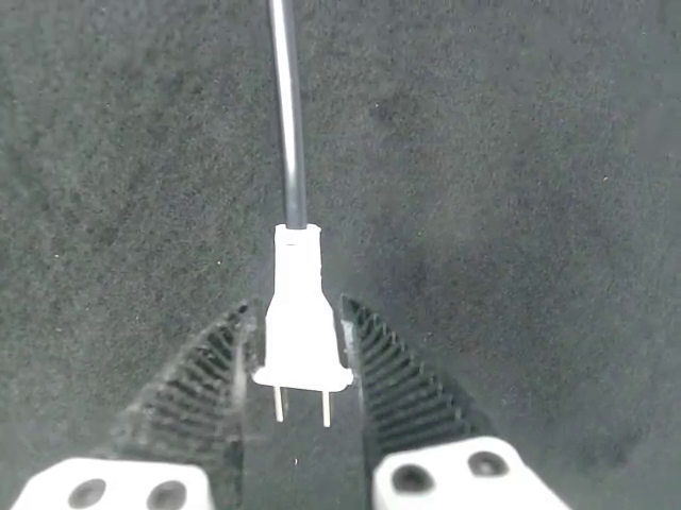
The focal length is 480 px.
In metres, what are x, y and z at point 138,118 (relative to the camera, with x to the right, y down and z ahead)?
(-0.070, -0.046, 0.174)

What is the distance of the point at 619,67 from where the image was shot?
217mm

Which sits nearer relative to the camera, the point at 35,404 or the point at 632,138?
the point at 35,404

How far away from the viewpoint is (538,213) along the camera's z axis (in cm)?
21.8

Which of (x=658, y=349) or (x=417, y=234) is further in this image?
(x=658, y=349)

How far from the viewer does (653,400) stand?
24.8 cm

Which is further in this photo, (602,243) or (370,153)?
(602,243)

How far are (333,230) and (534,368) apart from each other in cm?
11.9

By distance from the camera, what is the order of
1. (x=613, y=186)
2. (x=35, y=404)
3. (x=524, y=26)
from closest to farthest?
1. (x=35, y=404)
2. (x=524, y=26)
3. (x=613, y=186)

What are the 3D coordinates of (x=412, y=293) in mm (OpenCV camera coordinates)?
(34, 20, 209)

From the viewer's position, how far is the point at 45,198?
170mm

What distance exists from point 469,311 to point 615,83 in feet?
0.400

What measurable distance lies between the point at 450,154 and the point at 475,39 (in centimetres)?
4.7

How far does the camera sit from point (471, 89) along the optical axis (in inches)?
7.96

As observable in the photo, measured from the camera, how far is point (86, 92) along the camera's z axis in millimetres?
169

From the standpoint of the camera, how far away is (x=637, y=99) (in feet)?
0.727

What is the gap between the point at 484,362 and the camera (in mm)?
222

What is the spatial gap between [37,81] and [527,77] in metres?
0.189

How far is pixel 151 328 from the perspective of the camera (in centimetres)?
18.5

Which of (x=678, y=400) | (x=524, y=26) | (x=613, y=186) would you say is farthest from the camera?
(x=678, y=400)

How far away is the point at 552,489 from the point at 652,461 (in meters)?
0.061

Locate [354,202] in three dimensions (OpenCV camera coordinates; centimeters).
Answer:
(0.8, -1.9, 19.7)

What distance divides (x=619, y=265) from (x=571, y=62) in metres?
0.097
